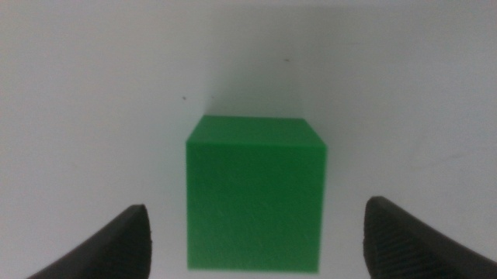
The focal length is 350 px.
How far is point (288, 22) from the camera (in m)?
0.16
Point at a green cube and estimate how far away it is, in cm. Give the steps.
Pixel: (256, 157)
Endpoints: (187, 191), (322, 196)
Apparent size = sqrt((322 - 187)^2 + (196 - 191)^2) = 135 px
Real size ≈ 4.8 cm
Distance from the camera = focal length * real size / apparent size = 350 * 4.8 / 135 = 12.4 cm
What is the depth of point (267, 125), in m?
0.15
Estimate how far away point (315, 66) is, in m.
0.16
